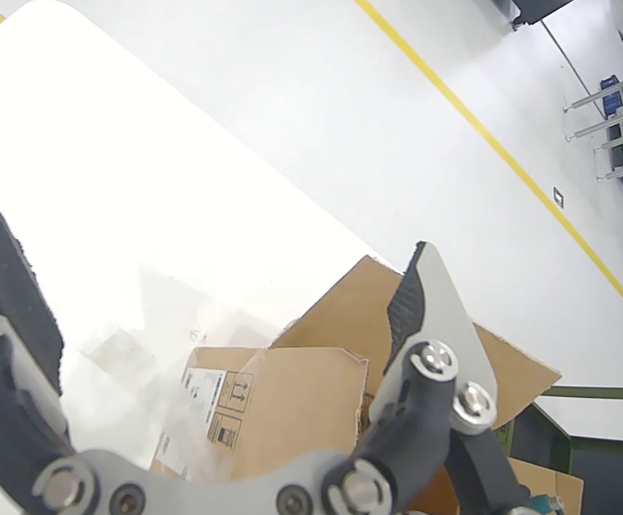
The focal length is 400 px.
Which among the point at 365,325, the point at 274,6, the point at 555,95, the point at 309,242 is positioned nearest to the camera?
the point at 365,325

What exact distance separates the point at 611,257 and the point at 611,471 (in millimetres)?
2673

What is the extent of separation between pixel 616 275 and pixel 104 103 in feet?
12.886

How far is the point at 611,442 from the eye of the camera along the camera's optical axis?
1291 mm

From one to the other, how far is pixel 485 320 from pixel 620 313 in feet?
6.075

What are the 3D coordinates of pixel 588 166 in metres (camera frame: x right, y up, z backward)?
(2.180, 0.726, -3.540)

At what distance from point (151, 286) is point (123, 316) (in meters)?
0.049

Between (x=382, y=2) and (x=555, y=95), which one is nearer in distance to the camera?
(x=382, y=2)

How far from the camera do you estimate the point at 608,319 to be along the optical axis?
10.327ft

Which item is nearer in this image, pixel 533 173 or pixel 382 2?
pixel 382 2

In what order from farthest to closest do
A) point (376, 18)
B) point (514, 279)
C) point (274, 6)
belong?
point (514, 279), point (376, 18), point (274, 6)

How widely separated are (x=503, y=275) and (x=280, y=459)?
2302 mm

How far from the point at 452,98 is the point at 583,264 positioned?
1.534m

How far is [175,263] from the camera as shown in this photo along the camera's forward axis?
1.552 feet

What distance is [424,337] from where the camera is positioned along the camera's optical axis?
0.101m

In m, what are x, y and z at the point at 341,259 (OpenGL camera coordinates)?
(0.047, -0.003, -0.663)

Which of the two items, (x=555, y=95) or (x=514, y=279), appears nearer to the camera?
(x=514, y=279)

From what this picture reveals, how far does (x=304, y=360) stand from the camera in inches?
11.43

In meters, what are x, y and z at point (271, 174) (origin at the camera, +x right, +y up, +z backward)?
(-0.060, 0.126, -0.599)

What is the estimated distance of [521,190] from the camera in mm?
2682

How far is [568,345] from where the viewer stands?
2.653 m

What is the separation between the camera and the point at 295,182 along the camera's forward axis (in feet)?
4.915

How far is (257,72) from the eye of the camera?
1.465 meters
